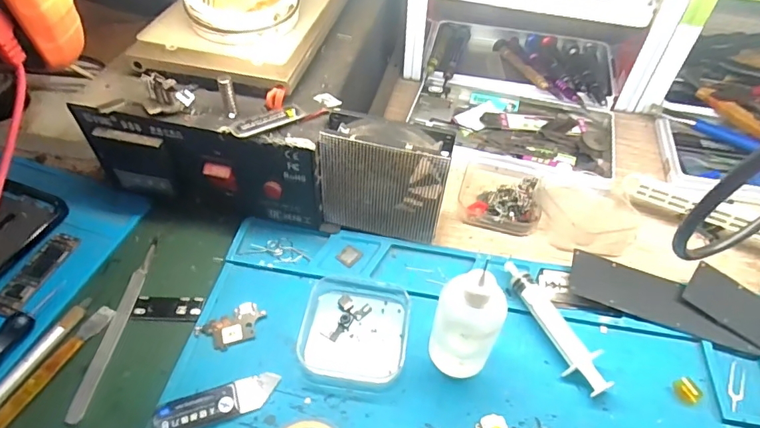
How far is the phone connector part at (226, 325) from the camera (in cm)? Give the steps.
Edge pixels: (196, 334), (256, 304)
Actual span parallel to the image plane ≈ 4.1 cm
Apparent span = √((256 − 196)² + (334 − 304)²) = 67 px
Focal length ≈ 470 px
Distance = focal length × actual span ÷ apparent span = 470 × 4.1 ÷ 67 = 28.8 cm
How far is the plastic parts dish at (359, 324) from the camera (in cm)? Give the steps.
Edge pixels: (298, 334), (408, 334)
Actual span parallel to the image plane ≈ 6.7 cm
Apparent span = 408 − 298 = 110 px
Distance = focal length × actual span ÷ apparent span = 470 × 6.7 ÷ 110 = 28.6 cm
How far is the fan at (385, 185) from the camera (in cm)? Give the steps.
Edge pixels: (315, 154), (447, 179)
Actual span parallel to the image plane ≈ 8.9 cm
Apparent span = √((447 − 315)² + (179 − 154)²) = 134 px
Distance = focal length × actual span ÷ apparent span = 470 × 8.9 ÷ 134 = 31.2 cm
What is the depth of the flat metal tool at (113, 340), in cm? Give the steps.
Edge pixels: (158, 239), (70, 424)
Actual span parallel to the image plane ≈ 12.8 cm
Apparent span = √((158 − 70)² + (424 − 239)²) = 205 px
Distance = focal length × actual span ÷ apparent span = 470 × 12.8 ÷ 205 = 29.3 cm
